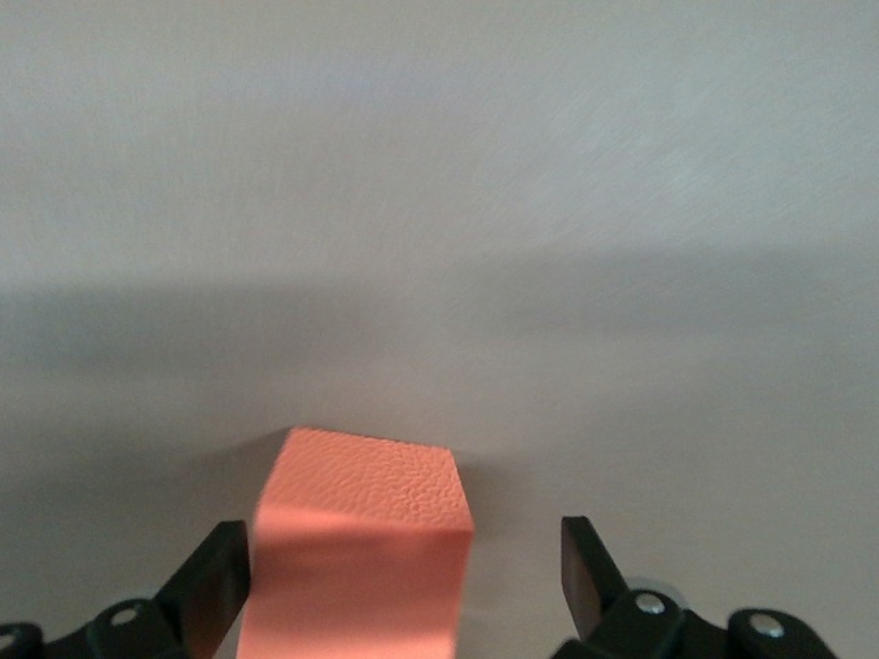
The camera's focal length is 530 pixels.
### The orange block near [366, 541] on the left side of the tool?
Yes.

